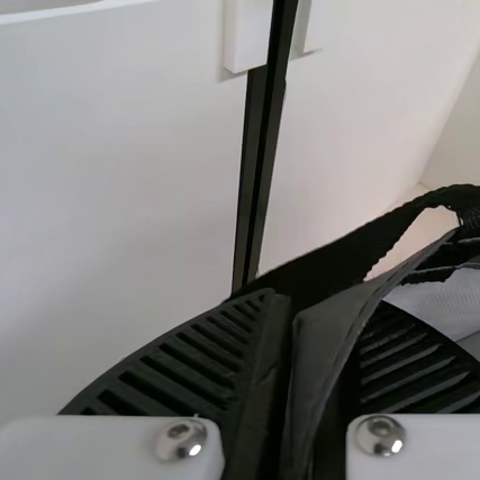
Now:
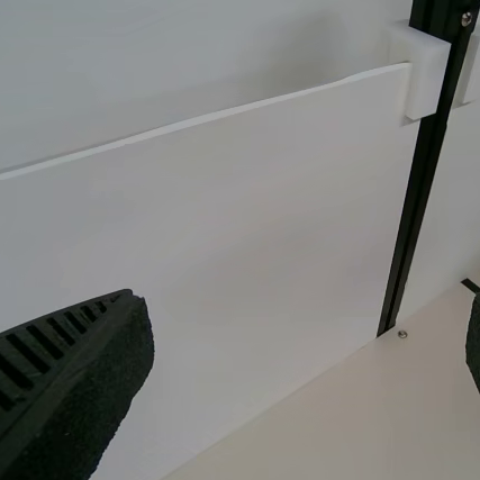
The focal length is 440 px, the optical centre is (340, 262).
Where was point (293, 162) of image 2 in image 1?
[33, 138]
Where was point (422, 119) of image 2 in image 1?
[249, 73]
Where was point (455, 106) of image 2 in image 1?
[295, 56]
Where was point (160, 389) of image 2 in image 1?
out of view
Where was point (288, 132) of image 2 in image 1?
[4, 87]
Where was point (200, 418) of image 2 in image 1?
out of view
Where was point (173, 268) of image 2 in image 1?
out of view
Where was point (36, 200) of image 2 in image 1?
out of view
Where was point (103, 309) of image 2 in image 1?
on the gripper
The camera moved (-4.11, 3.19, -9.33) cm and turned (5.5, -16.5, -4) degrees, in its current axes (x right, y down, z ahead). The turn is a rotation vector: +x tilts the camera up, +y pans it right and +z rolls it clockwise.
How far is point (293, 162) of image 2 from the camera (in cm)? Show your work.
In image 1: (33, 138)
Lens distortion: small
With the camera's turn undone = (33, 138) rotated by (-5.5, 16.5, 4) degrees = (204, 182)
Parallax in x = 204 - 293 = -89 px
Pixels from centre = 204 - 340 = -136 px
Depth = (focal length * move right - pixels from centre * move ahead) / parallax = (440 * (-4.11) - (-136) * (-9.33)) / (-89) = (-1808.4 - 1268.88) / (-89) = -3077.28 / (-89) = 34.6 cm
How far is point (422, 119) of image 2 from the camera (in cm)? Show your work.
In image 1: (249, 73)
Lens distortion: small
With the camera's turn undone = (249, 73) rotated by (-5.5, 16.5, 4) degrees = (389, 122)
Parallax in x = 389 - 422 = -33 px
Pixels from centre = 389 - 340 = 49 px
Depth = (focal length * move right - pixels from centre * move ahead) / parallax = (440 * (-4.11) - 49 * (-9.33)) / (-33) = (-1808.4 - (-457.17)) / (-33) = -1351.23 / (-33) = 40.9 cm
